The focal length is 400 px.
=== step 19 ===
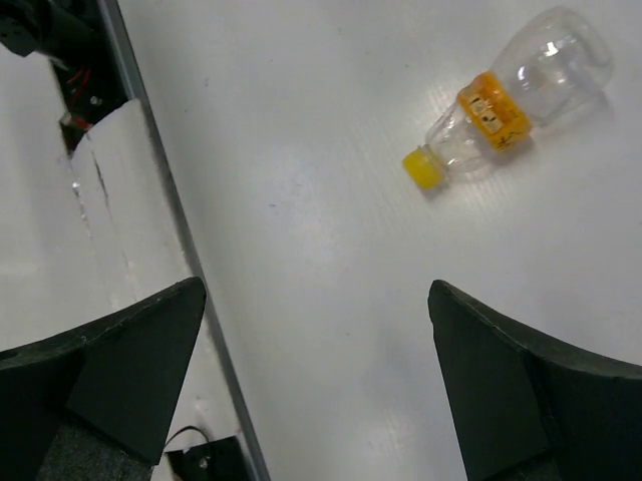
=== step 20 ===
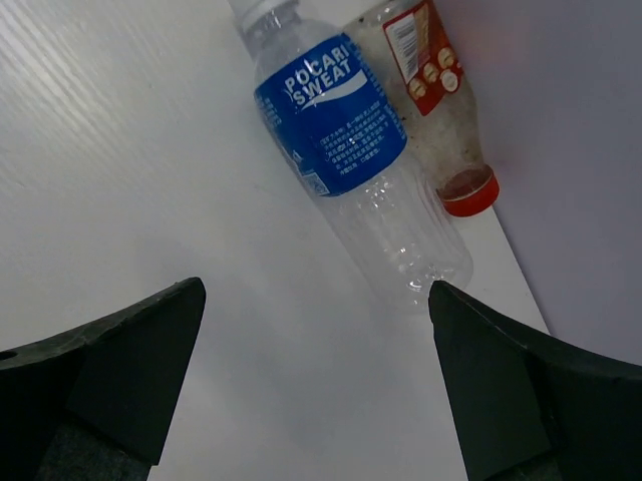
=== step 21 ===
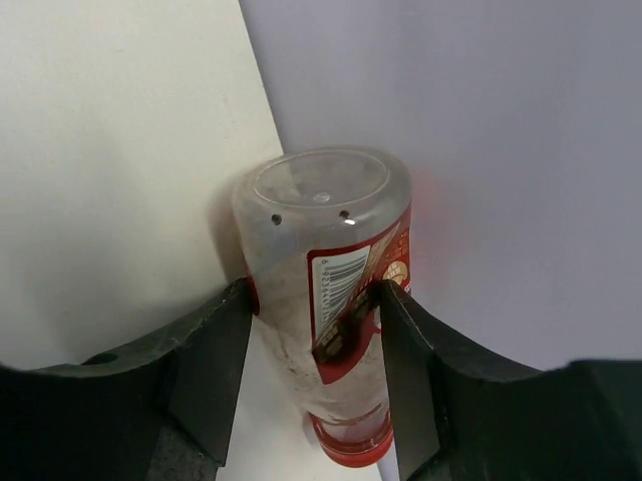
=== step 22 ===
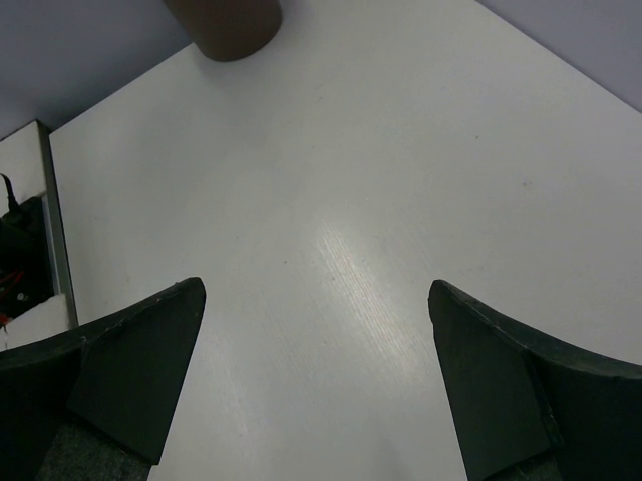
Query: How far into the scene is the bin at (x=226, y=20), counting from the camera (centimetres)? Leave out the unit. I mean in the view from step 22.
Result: 59.1
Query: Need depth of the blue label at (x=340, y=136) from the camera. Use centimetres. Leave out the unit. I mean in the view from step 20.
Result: 18.6
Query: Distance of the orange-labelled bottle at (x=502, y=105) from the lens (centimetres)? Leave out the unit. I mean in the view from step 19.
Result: 26.6
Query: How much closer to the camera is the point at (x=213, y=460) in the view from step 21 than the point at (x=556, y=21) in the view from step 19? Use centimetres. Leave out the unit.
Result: 21.8
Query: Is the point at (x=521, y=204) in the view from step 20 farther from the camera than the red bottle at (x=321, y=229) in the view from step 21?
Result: yes
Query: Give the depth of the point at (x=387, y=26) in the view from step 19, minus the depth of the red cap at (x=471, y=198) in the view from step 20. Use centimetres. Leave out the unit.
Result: 9.6
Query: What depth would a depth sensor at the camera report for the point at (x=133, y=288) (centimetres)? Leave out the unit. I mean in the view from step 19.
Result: 46.7
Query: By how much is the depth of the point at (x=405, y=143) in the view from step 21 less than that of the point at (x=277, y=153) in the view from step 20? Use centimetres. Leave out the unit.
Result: 11.4
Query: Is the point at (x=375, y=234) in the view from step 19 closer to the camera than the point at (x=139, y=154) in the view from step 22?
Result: yes
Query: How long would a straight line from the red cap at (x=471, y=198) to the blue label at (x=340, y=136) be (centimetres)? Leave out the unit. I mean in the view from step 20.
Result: 11.3
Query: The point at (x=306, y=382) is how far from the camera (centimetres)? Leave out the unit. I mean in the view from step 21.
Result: 13.6
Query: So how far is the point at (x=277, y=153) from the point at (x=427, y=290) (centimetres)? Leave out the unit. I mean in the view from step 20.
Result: 15.3
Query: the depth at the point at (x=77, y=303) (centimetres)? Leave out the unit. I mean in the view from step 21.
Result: 9.7
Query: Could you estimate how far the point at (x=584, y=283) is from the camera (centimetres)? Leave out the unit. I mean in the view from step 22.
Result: 36.3
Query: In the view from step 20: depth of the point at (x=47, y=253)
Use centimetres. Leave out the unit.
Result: 20.4
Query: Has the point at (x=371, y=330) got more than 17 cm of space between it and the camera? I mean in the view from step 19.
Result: yes
